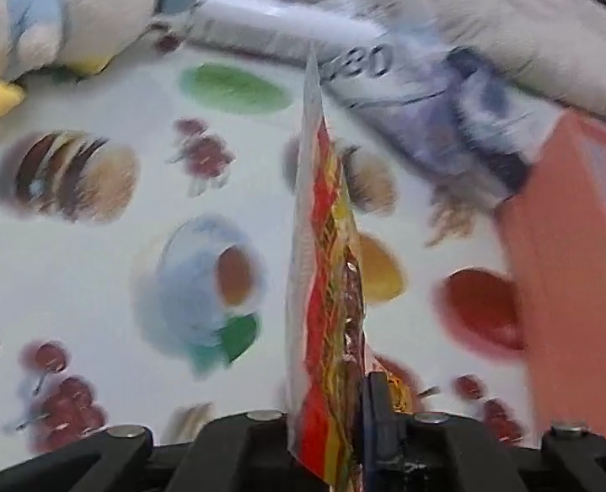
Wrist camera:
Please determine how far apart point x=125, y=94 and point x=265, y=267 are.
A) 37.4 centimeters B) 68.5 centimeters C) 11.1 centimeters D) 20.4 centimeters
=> D
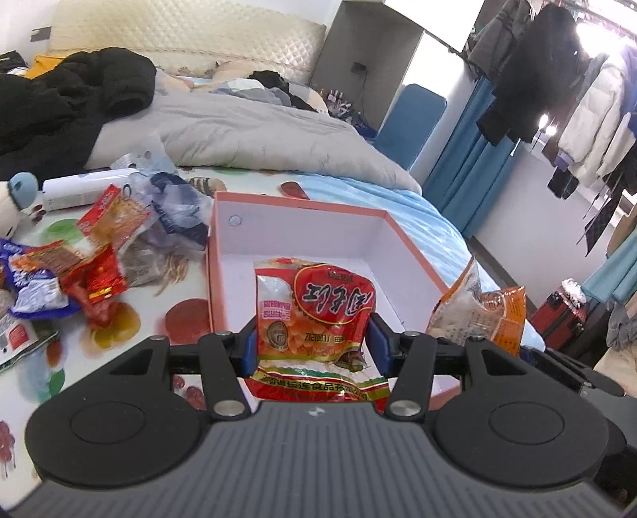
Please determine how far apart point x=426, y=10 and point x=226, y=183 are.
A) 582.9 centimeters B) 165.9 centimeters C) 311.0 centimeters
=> B
